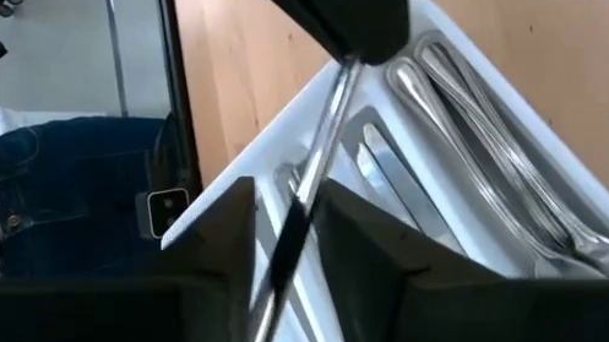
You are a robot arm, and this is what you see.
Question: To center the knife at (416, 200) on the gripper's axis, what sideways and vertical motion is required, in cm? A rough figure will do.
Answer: right: 9 centimetres, down: 7 centimetres

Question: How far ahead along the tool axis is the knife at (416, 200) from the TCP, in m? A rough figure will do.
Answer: roughly 0.11 metres

